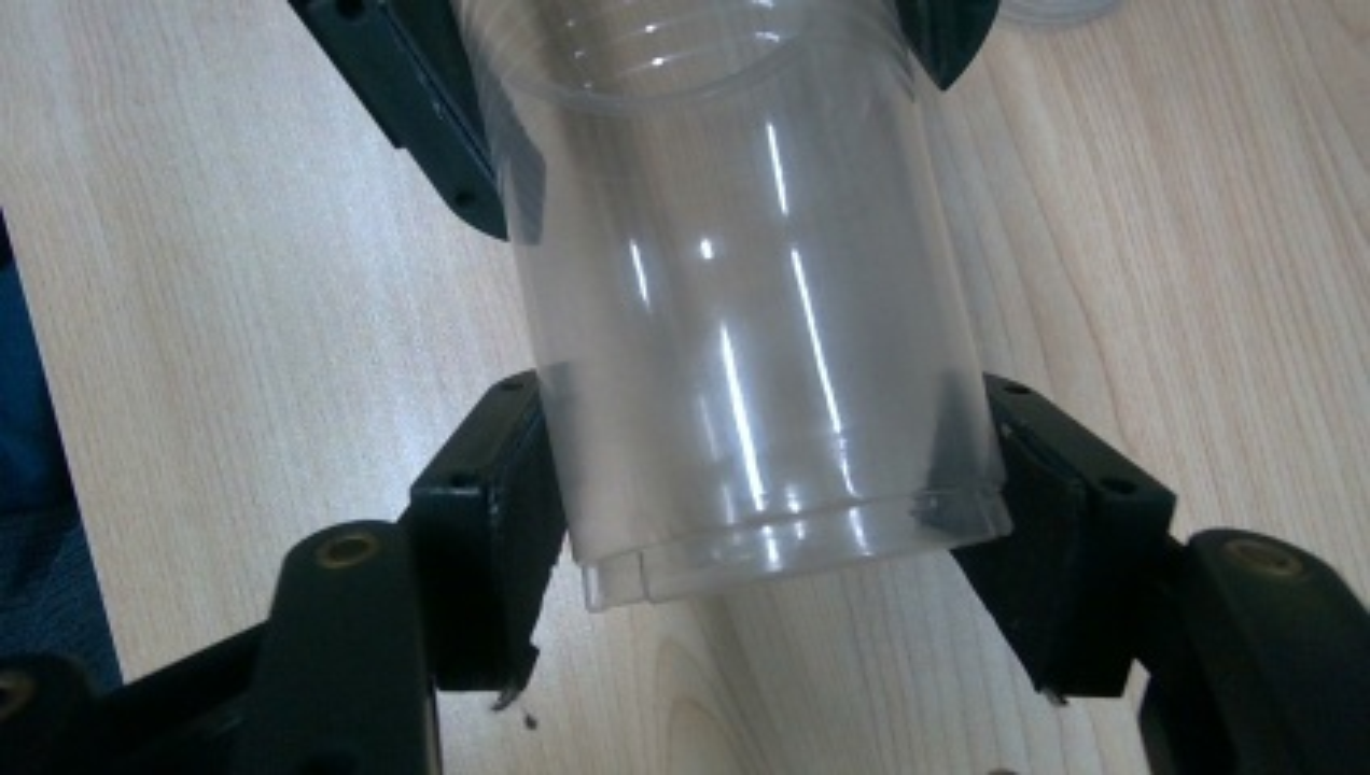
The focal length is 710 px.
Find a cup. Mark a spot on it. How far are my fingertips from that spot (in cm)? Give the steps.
Where the fingertips would meet: at (739, 427), depth ≈ 11.2 cm
Cup: at (757, 372), depth ≈ 7.4 cm
Forward = object depth - fingertip depth = 7.4 - 11.2 = -3.8 cm
Right of the fingertips ≈ -0.1 cm
Down from the fingertips ≈ -0.8 cm
Straight-line distance = sqrt(forward^2 + right^2 + down^2) = sqrt((-3.8)^2 + (-0.1)^2 + (-0.8)^2) = 3.9 cm
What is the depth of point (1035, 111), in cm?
18.3
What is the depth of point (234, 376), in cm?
16.7
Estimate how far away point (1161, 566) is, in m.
0.068
